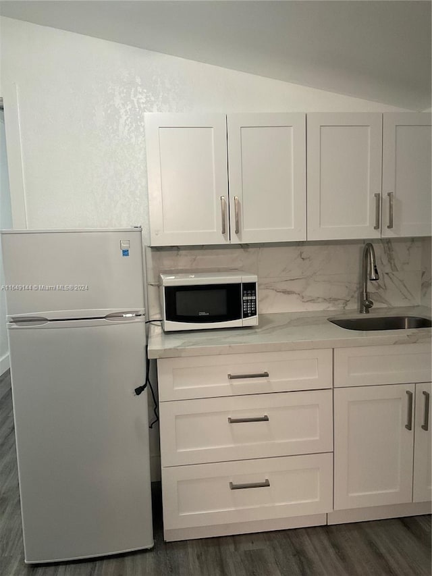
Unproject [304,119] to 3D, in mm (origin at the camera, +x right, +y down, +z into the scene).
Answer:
(455, -865, 2281)

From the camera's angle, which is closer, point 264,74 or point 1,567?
point 1,567

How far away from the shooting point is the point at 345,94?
2.56 metres

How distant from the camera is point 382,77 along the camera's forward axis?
2.25 meters

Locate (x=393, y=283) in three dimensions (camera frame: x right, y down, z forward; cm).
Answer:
(110, -3, 277)

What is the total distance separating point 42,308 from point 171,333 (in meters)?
0.64

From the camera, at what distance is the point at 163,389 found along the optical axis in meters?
2.02

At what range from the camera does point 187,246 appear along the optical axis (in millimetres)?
2561

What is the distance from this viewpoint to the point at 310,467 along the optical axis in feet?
7.03

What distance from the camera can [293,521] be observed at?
219 cm

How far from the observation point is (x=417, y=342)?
7.06 ft

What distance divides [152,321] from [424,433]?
4.98ft

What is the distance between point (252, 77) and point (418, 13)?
1.04 metres

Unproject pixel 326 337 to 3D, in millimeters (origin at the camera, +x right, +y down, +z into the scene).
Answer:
(523, 234, 2111)

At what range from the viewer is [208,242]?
2.28 m

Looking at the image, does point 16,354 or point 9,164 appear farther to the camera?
point 9,164

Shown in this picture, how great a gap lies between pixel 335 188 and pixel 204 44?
972mm

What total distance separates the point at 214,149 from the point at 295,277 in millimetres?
913

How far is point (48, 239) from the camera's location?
1847 millimetres

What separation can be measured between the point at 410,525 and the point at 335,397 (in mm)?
764
